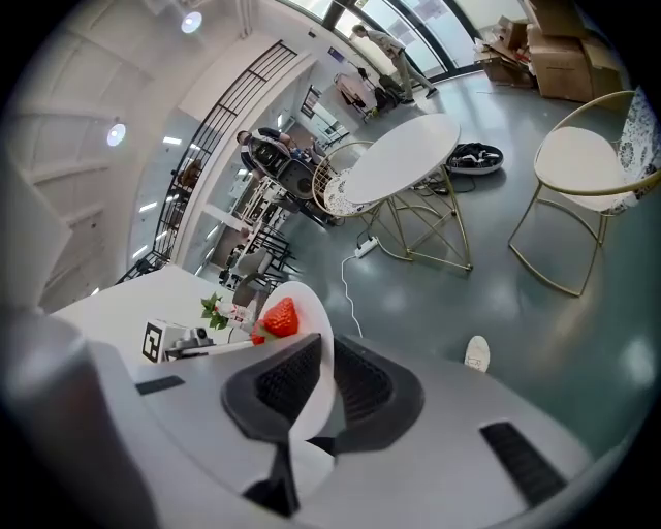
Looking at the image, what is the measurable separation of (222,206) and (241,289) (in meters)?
4.161

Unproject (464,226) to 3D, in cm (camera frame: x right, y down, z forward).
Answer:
(80.1, -21.0, 75.6)

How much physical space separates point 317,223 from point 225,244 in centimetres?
441.7

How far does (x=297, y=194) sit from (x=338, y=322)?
1344mm

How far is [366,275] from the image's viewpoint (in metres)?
1.218

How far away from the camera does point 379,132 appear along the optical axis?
2.520 meters

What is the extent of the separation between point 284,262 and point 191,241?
13.209 ft

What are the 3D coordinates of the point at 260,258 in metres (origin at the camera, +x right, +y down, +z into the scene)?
(-0.944, -0.042, 2.015)

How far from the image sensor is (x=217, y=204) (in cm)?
419.8

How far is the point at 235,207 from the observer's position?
14.391ft

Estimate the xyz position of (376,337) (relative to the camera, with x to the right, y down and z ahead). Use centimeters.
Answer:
(28.5, 46.8, 89.4)

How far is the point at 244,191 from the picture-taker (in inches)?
159.52

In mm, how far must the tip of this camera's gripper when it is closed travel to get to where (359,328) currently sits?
1026

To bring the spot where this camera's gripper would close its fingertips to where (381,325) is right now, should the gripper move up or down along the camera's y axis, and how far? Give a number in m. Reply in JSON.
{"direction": "down", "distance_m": 0.347}

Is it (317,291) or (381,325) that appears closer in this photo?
(381,325)

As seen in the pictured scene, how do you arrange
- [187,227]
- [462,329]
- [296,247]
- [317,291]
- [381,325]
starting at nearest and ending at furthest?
[462,329]
[381,325]
[317,291]
[296,247]
[187,227]

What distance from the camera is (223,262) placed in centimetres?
531.2

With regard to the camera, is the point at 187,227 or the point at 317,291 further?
the point at 187,227

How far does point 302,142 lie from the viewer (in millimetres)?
4712

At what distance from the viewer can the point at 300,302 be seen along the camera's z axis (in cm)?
13.2

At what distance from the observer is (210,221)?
452.9 cm

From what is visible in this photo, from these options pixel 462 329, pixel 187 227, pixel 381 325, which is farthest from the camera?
pixel 187 227

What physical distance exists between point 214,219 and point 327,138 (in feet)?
16.140

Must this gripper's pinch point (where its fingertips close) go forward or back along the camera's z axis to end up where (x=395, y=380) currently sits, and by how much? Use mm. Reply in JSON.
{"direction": "back", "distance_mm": 52}

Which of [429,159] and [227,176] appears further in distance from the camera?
[227,176]

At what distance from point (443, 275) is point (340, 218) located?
1.474 m

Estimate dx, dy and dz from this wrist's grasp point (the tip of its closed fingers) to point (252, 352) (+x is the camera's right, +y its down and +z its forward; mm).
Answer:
(-36, -3, -33)
